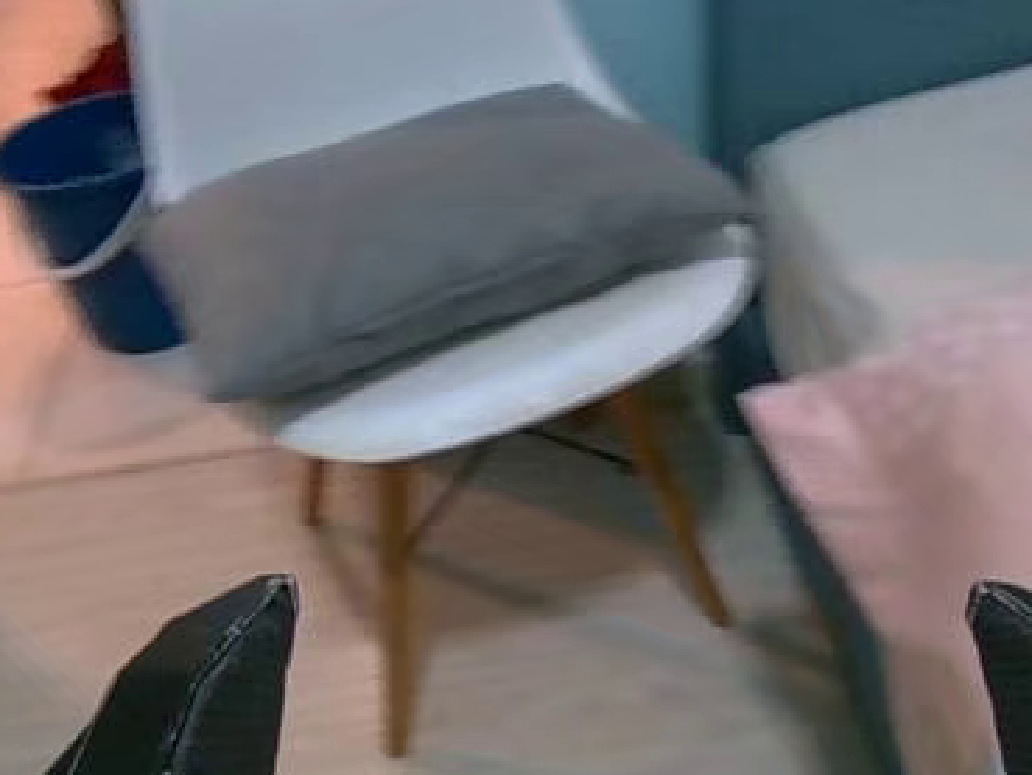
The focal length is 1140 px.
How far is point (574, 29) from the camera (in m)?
1.030
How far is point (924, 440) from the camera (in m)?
0.569
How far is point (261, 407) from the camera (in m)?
0.828
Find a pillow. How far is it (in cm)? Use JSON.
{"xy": [323, 264], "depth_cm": 79.9}
